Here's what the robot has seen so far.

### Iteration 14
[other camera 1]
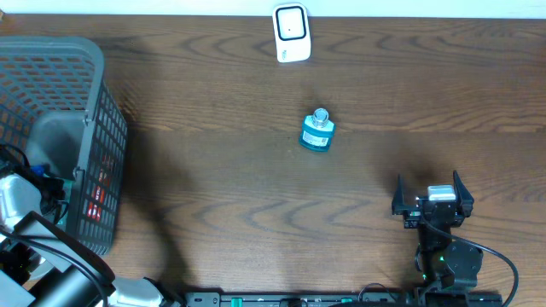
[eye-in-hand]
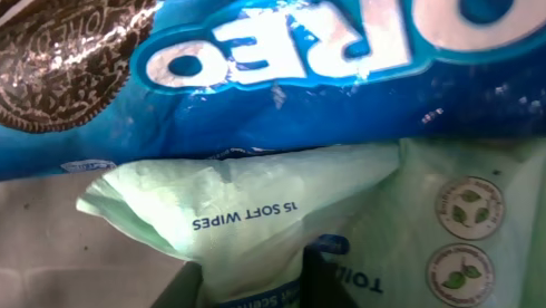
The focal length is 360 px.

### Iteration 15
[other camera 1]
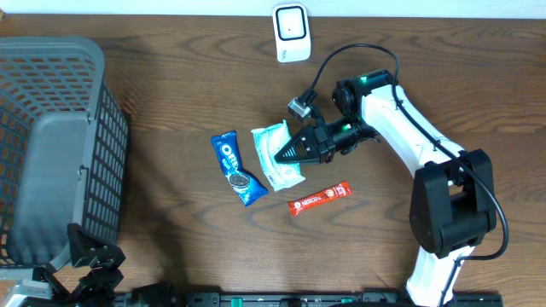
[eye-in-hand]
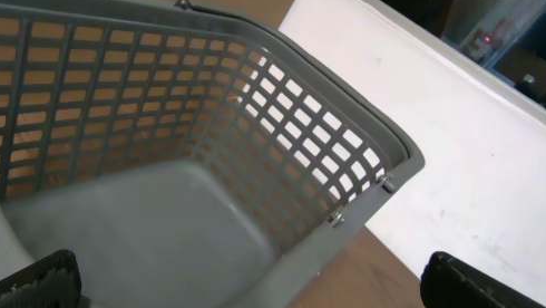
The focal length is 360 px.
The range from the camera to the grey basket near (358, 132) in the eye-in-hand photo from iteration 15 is 45.4 cm.
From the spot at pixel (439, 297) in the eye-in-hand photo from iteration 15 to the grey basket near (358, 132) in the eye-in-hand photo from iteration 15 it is 37.3 cm.
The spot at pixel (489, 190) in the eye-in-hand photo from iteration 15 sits 67.3 cm from the camera.
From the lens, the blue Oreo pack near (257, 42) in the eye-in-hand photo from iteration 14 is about 6.8 cm away.
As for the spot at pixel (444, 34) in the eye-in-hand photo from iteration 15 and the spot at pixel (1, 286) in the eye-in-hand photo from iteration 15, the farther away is the spot at pixel (444, 34) in the eye-in-hand photo from iteration 15.
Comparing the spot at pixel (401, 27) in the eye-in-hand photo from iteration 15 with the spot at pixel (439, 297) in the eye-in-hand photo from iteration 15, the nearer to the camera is the spot at pixel (439, 297) in the eye-in-hand photo from iteration 15.
